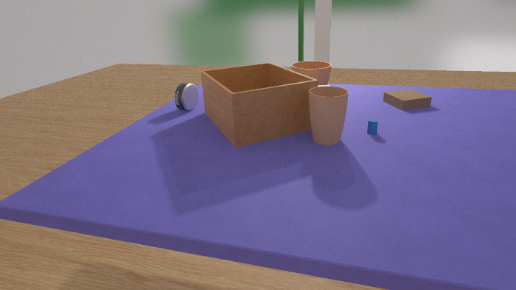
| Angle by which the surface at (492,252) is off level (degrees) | 0 |
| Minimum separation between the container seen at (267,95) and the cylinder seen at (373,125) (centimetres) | 12.4 |
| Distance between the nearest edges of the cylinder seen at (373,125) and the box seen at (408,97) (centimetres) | 19.1 |
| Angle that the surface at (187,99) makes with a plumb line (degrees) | 0 |
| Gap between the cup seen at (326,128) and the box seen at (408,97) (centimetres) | 27.1 |
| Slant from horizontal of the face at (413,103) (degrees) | 89 |
